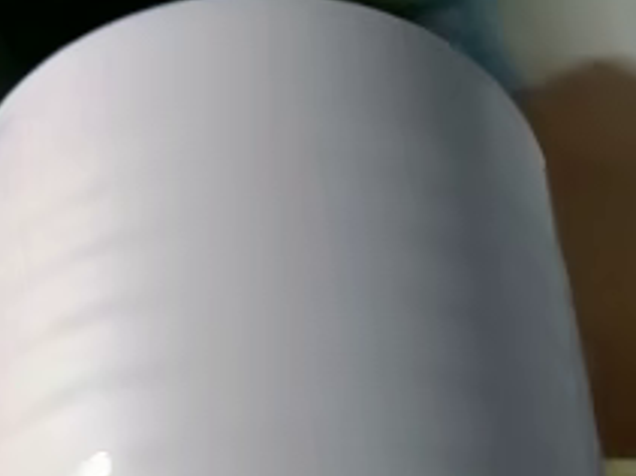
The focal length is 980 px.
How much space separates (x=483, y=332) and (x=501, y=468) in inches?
0.47

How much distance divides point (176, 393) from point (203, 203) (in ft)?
0.06

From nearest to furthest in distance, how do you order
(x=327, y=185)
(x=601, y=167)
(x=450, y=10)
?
1. (x=327, y=185)
2. (x=601, y=167)
3. (x=450, y=10)

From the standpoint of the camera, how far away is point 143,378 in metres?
0.08

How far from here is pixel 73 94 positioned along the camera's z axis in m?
0.10

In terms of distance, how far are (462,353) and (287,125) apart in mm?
25

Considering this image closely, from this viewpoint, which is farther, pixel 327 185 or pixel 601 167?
pixel 601 167

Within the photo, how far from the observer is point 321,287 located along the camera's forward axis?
8.0 centimetres

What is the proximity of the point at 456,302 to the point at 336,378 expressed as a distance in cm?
1.4

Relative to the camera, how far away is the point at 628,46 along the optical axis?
1.03 m

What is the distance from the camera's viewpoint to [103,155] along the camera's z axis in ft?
0.29

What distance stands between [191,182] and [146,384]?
19mm

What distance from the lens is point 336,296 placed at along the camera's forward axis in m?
0.08

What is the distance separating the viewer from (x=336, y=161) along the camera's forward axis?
0.09 metres

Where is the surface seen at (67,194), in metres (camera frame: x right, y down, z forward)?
(-0.023, -0.004, 0.089)

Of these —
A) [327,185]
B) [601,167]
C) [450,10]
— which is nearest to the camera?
[327,185]

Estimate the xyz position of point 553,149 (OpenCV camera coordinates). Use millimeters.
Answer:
(217, -80, 927)

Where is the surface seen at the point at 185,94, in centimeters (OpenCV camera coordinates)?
(-1.2, -1.3, 9.0)

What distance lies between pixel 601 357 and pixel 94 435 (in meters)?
0.63

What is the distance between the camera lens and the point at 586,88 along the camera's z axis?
101.3cm

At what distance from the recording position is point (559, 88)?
40.55 inches

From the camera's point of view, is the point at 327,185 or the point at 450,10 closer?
the point at 327,185
